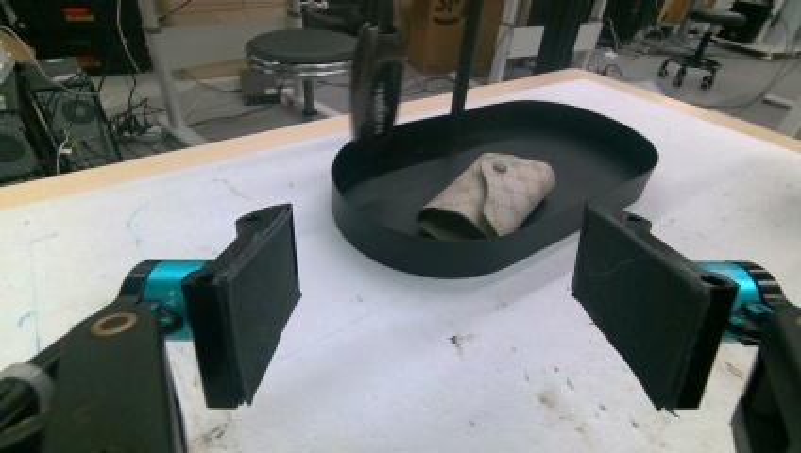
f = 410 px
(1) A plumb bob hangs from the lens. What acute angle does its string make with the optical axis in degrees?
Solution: 53 degrees
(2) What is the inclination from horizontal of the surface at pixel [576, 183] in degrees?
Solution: 0 degrees
